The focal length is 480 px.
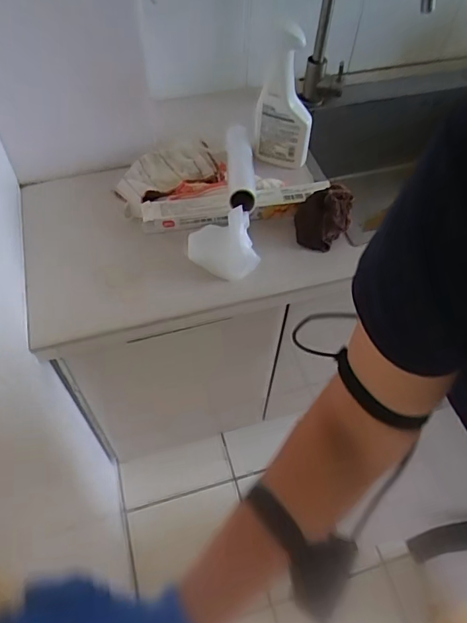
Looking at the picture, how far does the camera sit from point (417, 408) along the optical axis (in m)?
0.38

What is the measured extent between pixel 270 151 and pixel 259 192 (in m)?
0.12

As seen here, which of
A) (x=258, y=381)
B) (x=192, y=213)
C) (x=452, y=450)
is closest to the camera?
(x=452, y=450)

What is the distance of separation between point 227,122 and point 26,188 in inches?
18.21

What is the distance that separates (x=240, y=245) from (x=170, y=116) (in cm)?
46.7

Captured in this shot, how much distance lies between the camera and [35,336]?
67.6cm

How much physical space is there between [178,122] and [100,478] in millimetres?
937

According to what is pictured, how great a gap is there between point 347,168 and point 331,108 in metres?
0.17

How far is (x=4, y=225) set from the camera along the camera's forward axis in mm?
904

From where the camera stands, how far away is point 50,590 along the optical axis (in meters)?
0.36

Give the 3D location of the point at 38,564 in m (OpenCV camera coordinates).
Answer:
(-0.482, 0.622, 1.220)

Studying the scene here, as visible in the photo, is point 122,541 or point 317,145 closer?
point 317,145

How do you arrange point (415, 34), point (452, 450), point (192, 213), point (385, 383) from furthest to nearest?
point (415, 34) → point (192, 213) → point (452, 450) → point (385, 383)

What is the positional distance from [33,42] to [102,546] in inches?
47.96

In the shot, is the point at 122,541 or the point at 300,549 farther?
the point at 122,541

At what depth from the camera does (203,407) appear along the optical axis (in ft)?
4.34

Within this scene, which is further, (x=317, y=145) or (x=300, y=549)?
(x=317, y=145)

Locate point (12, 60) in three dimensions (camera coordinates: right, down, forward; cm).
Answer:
(-40.2, -45.6, 84.7)

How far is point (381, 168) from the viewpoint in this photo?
3.897ft

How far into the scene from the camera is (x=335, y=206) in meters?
0.76

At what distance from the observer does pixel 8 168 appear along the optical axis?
83.3cm

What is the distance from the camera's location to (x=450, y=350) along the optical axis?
1.319 ft

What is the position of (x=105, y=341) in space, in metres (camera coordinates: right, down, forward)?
(-0.197, 0.046, 0.742)
